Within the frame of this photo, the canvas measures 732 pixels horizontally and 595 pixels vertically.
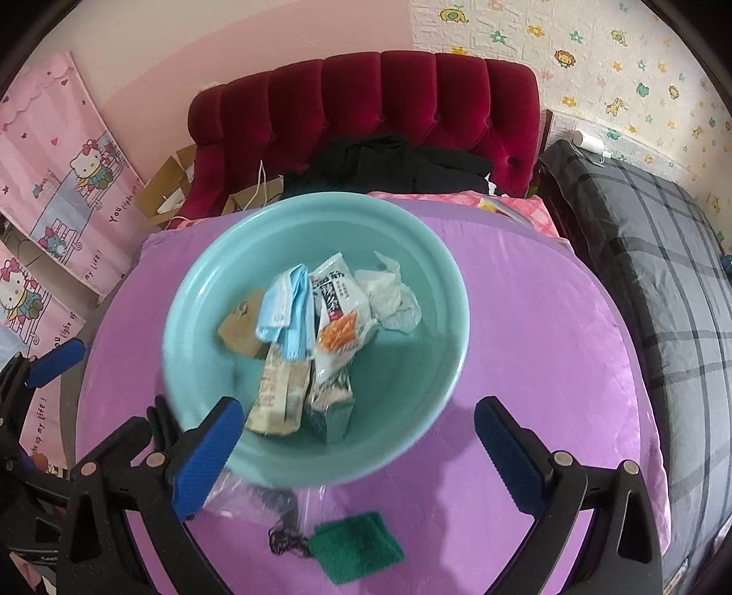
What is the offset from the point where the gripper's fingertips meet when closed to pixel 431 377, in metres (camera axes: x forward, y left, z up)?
(0.058, -0.048, -0.005)

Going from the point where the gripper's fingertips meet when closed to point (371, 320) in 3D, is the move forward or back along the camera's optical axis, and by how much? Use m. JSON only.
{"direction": "forward", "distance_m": 0.107}

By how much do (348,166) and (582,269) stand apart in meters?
0.595

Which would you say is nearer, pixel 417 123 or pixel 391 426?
pixel 391 426

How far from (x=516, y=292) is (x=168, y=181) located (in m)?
1.381

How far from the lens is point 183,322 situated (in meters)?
0.236

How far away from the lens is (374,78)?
631 millimetres

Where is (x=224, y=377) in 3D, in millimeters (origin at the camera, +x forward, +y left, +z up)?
(268, 144, -64)

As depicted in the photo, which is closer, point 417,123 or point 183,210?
point 417,123

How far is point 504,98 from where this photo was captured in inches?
23.52

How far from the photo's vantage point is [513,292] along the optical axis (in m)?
0.290

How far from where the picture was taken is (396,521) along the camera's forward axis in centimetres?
20.7

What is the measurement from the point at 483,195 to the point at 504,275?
0.183 meters

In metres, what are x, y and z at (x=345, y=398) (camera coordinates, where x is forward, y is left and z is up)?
(0.230, 0.013, -0.068)

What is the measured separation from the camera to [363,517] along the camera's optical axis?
0.662ft

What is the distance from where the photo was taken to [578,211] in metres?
0.702

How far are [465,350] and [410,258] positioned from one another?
0.106 m

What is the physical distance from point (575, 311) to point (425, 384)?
8.95 inches

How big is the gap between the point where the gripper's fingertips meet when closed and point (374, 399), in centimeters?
13.5

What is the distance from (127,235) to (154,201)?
0.960ft

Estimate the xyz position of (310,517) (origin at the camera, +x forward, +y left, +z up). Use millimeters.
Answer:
(217, 48, -192)

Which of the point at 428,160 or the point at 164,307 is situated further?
the point at 428,160

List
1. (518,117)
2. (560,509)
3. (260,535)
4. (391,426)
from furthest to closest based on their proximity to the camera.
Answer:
(518,117) → (260,535) → (391,426) → (560,509)

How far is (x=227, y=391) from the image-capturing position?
260mm

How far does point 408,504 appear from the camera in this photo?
0.701ft

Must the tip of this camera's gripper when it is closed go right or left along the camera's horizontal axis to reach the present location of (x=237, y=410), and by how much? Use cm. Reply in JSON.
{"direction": "left", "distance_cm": 5.2}

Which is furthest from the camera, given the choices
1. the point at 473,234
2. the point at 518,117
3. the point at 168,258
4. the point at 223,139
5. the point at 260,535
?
the point at 223,139
